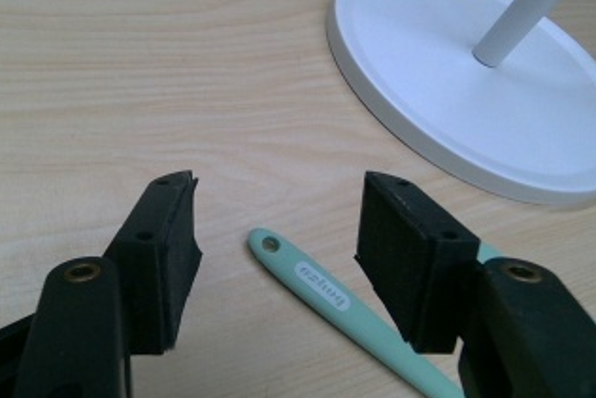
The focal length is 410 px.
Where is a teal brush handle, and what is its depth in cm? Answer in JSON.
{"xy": [314, 291], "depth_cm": 15.0}
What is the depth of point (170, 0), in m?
0.229
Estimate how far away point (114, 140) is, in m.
0.171
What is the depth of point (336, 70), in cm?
23.3
